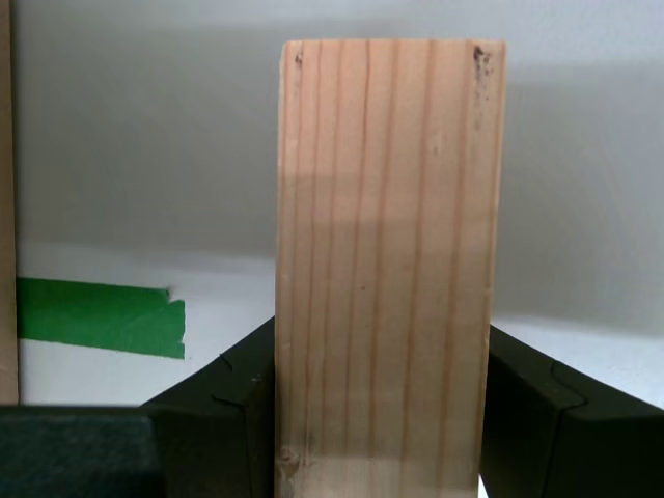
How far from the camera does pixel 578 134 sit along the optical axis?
0.116 metres

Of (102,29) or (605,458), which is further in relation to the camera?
(102,29)

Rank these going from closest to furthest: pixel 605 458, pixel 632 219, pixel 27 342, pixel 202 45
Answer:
1. pixel 605 458
2. pixel 632 219
3. pixel 202 45
4. pixel 27 342

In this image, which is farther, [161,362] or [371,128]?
[161,362]

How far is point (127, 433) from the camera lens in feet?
0.116

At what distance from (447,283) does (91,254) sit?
0.145 meters

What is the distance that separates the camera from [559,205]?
0.119 m

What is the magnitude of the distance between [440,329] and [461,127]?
3.4 centimetres

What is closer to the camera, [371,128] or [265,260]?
[371,128]

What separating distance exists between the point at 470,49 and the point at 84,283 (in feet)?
0.529

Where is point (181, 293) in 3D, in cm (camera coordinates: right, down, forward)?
(-5.9, 1.6, 15.0)

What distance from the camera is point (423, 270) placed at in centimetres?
6.8

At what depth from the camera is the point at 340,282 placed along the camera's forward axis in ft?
0.226

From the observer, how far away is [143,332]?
6.12 inches

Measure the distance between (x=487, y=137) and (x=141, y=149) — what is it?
0.417 ft

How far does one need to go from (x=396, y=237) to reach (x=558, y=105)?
0.083 metres

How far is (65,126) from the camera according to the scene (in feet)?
0.501

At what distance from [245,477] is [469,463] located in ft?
0.127

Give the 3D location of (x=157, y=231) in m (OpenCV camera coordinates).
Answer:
(-0.067, -0.007, 0.149)

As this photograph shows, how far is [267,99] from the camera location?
13.4 cm

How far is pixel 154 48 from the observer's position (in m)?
0.141

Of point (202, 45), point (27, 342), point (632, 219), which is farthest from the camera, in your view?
point (27, 342)

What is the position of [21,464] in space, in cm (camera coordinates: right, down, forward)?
(-2.9, 1.9, 3.7)
